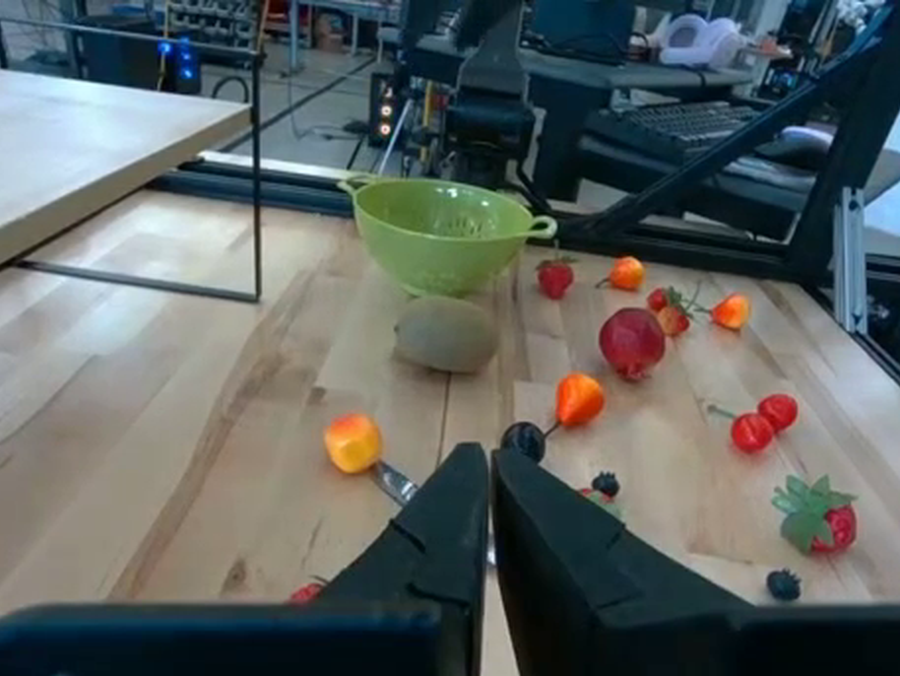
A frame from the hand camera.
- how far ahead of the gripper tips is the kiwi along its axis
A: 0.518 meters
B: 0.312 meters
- B
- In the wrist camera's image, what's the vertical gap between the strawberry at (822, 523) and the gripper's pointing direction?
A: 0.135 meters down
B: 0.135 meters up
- A
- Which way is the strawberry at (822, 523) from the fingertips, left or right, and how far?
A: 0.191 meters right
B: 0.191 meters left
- A
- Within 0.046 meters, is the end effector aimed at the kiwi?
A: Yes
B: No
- B
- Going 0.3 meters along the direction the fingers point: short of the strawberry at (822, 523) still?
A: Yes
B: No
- B
